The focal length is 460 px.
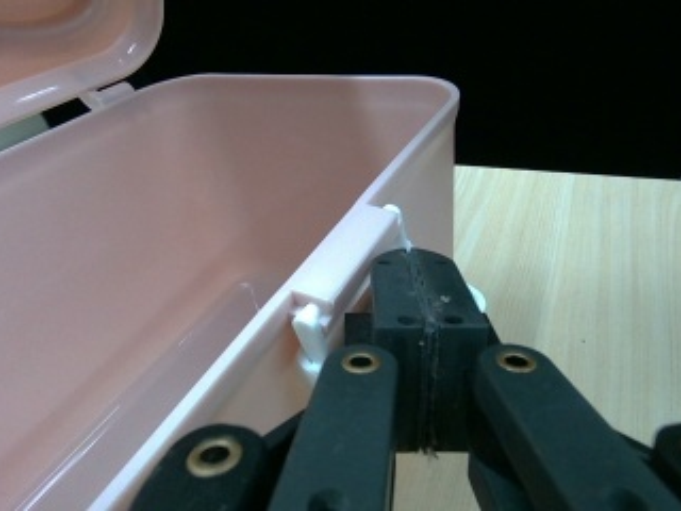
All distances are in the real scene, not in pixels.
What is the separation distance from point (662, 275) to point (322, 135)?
20.4cm

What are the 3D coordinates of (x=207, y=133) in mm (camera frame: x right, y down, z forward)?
(-70, -64, 248)

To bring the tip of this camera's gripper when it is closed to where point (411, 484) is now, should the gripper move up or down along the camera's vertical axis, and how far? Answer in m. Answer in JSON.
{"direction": "down", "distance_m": 0.085}

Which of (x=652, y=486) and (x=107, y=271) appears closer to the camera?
(x=652, y=486)

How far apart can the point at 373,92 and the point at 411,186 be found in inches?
2.98

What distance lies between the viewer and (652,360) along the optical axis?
207 mm

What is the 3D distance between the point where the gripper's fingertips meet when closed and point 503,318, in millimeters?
151

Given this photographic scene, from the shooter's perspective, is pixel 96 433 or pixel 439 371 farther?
pixel 96 433

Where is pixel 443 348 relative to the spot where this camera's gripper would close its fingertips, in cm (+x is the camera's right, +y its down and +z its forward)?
(-0.1, 0.7, -4.0)

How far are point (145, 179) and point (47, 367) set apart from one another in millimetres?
96

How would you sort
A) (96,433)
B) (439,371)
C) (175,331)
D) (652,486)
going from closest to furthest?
1. (652,486)
2. (439,371)
3. (96,433)
4. (175,331)

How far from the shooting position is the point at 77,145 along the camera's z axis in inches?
7.91

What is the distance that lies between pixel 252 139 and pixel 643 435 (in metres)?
0.224

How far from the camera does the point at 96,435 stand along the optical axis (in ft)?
0.742

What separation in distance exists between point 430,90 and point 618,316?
15.5cm

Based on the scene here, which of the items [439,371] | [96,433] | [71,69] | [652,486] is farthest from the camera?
[96,433]

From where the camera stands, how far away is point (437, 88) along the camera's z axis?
176 mm

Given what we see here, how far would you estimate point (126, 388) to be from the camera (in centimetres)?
24.5

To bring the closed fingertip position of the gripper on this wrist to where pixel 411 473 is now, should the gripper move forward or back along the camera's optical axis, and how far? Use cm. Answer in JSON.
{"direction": "forward", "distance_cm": 7.4}

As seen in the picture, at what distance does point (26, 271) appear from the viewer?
196 millimetres

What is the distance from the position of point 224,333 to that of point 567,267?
203mm

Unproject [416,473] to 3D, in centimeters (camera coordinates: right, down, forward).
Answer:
(3.1, 8.9, 18.6)

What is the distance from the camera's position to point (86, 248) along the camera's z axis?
216 mm

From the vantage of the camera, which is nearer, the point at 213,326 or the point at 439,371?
the point at 439,371

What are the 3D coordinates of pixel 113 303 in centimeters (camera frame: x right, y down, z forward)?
(-11.0, 2.3, 23.3)

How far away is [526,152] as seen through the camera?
2.257 ft

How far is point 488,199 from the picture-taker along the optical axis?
33.4 cm
